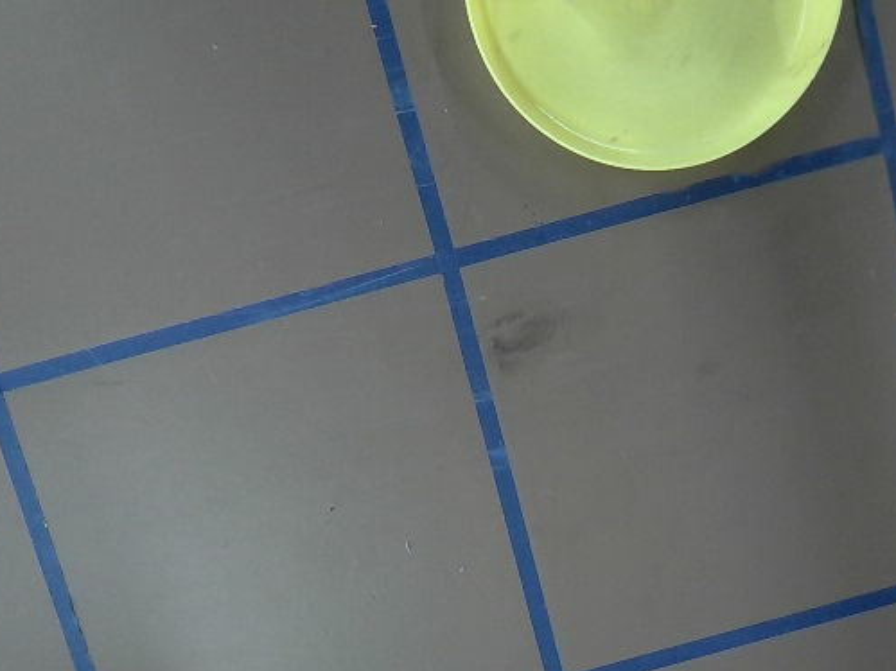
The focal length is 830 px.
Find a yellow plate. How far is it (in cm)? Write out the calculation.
Pixel: (643, 85)
Endpoints: (498, 85), (807, 85)
Size in pixels = 807 - 498 = 309 px
True size: about 15.2 cm
Depth = focal length * true size / size in pixels = 830 * 15.2 / 309 = 40.8 cm
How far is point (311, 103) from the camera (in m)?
0.42
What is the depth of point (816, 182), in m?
0.43
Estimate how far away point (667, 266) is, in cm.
43.3
